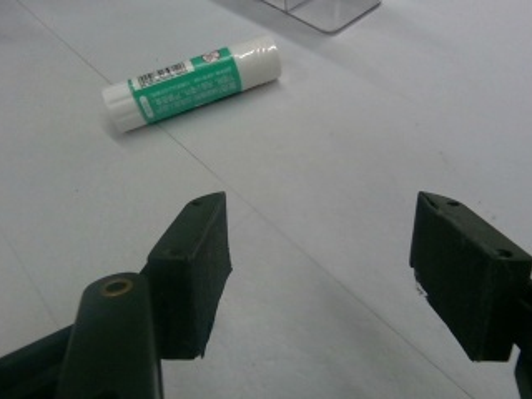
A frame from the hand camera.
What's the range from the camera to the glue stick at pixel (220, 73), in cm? 19.5cm
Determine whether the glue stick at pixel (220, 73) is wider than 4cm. no
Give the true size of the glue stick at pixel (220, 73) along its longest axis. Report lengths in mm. 95mm
